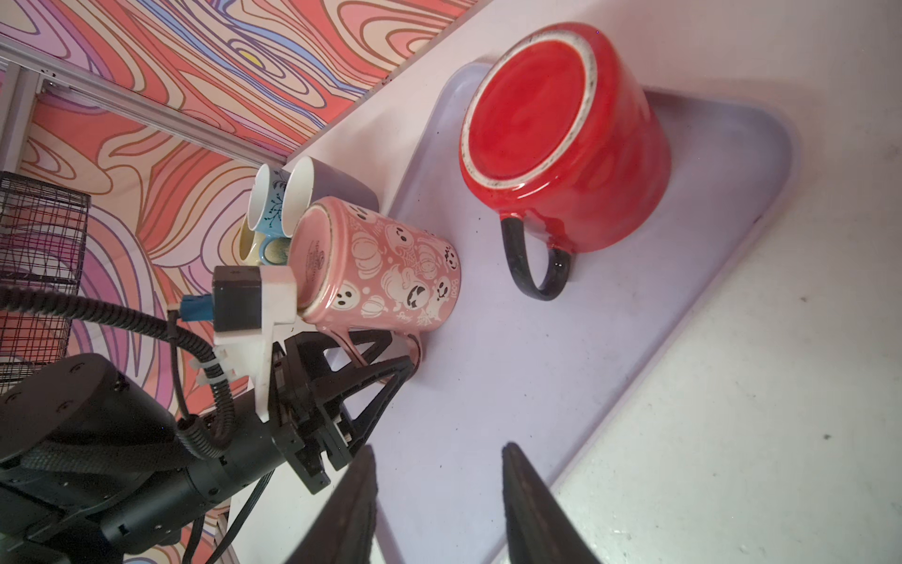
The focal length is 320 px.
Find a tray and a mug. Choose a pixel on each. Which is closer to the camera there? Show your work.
Tray: pixel (531, 367), depth ≈ 21.5 cm
Mug: pixel (565, 149), depth ≈ 12.9 cm
Compare the depths: 12.9 < 21.5
Answer: mug
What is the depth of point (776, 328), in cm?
13.9
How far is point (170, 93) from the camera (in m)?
0.57
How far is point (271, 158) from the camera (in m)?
0.72
